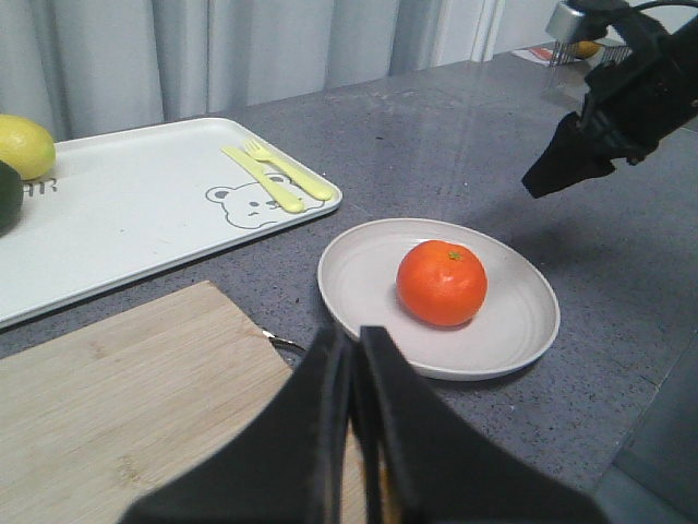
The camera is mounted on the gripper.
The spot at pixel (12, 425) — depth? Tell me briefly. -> Looks like 30.4 cm.
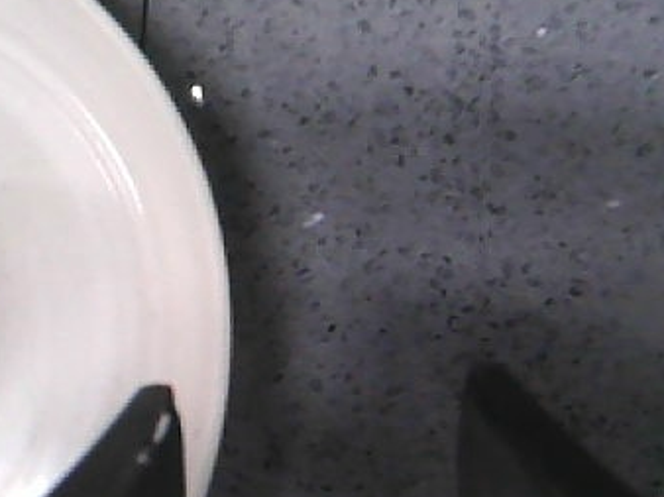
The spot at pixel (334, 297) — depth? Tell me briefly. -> Looks like 22.1 cm.
